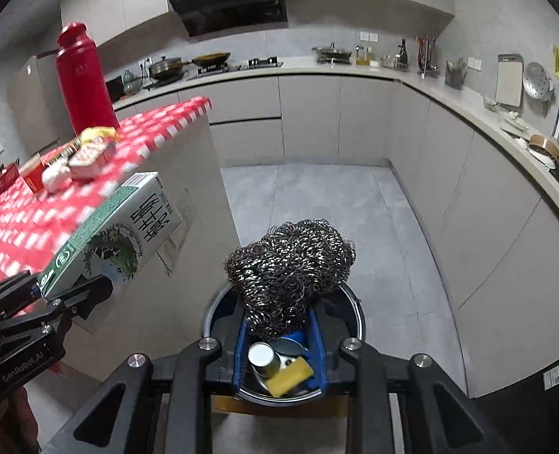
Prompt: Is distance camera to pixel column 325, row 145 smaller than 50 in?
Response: No

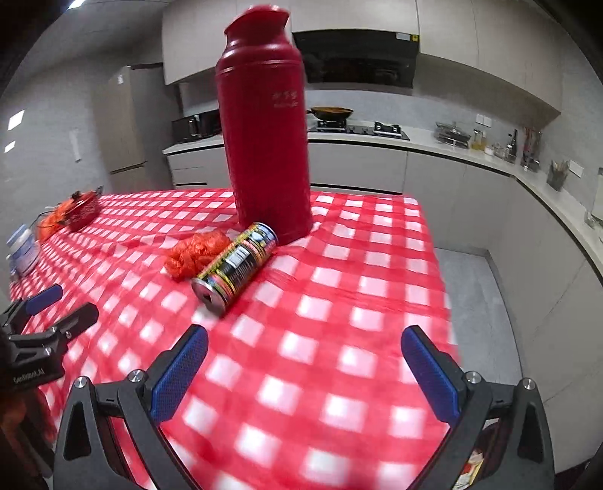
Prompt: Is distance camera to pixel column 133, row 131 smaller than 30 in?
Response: No

